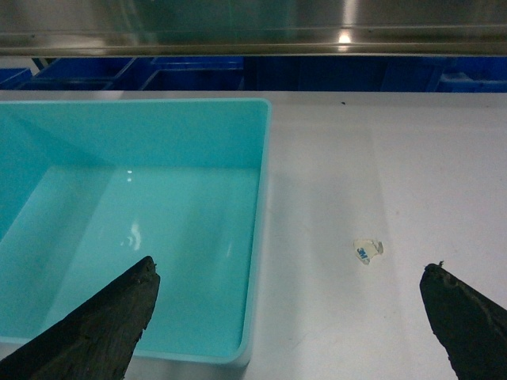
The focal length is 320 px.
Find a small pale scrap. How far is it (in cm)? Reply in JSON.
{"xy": [367, 248], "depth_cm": 31.9}
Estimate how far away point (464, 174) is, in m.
0.374
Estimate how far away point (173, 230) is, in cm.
35.3
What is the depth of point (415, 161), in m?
0.390
